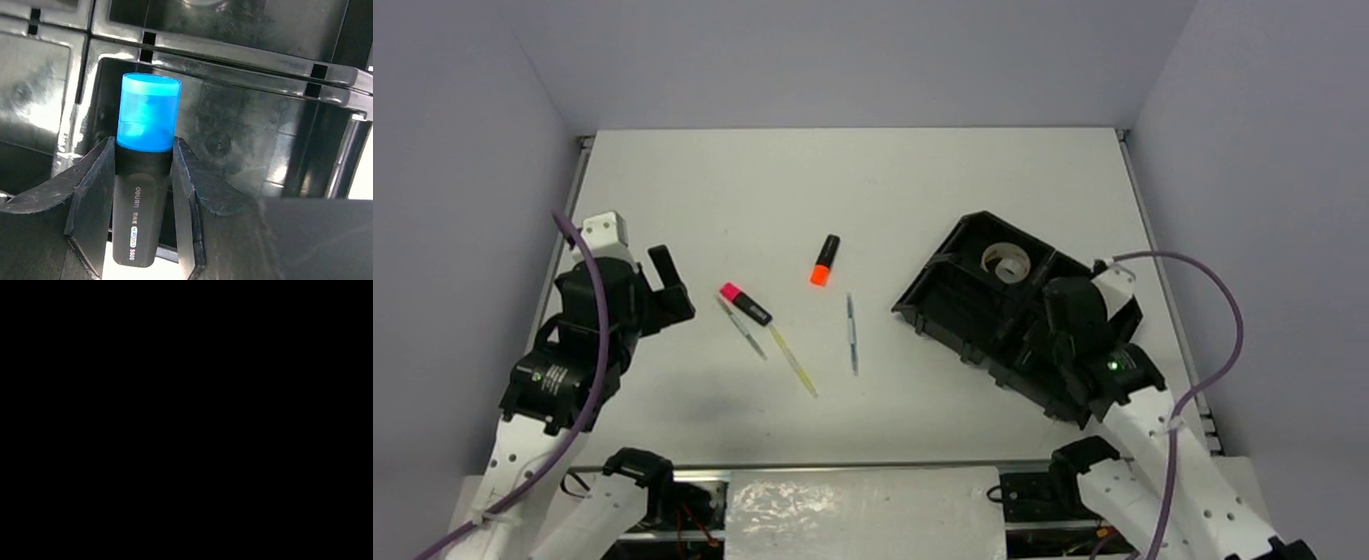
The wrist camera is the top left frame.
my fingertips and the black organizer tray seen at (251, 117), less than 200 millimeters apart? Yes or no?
yes
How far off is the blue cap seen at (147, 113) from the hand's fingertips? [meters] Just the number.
0.026
